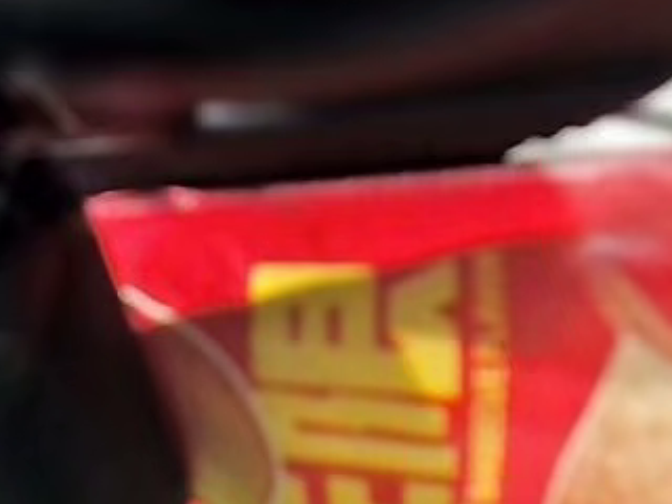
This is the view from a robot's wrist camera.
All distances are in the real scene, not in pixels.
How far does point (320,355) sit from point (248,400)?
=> about 1.2 centimetres
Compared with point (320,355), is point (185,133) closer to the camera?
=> yes
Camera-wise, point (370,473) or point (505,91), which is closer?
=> point (505,91)
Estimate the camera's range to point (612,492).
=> about 8.6 centimetres
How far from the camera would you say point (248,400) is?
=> about 8.4 centimetres
